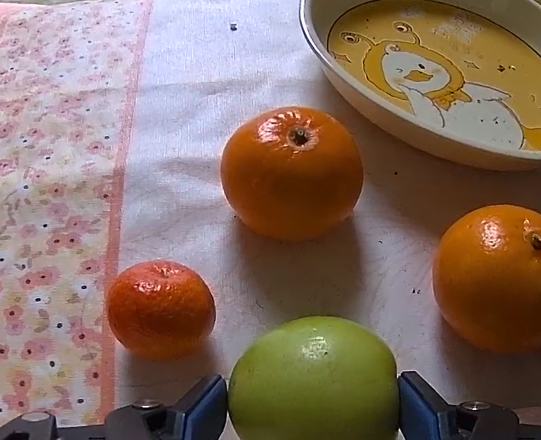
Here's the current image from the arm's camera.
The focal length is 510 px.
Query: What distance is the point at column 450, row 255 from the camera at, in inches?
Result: 7.2
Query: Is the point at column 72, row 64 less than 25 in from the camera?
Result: yes
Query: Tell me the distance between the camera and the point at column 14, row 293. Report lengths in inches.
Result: 7.8
